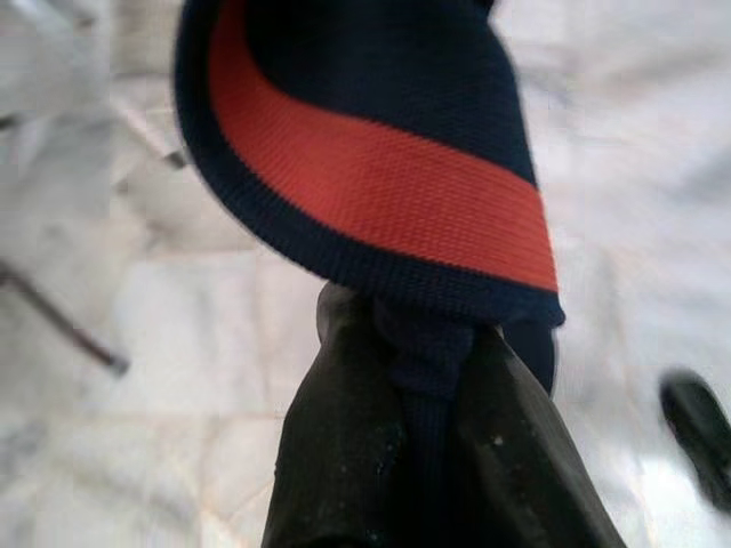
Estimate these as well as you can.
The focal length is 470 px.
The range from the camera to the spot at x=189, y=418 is 78.0 cm.
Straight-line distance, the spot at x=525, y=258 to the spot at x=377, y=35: 4.2 cm.
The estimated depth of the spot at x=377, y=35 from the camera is 7.2 cm.
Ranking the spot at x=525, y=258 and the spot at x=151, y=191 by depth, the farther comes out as the spot at x=151, y=191.
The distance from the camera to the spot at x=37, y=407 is 83.6 cm.
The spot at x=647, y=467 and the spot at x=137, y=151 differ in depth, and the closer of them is the spot at x=647, y=467.
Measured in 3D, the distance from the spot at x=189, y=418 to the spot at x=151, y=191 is 42.3 cm.
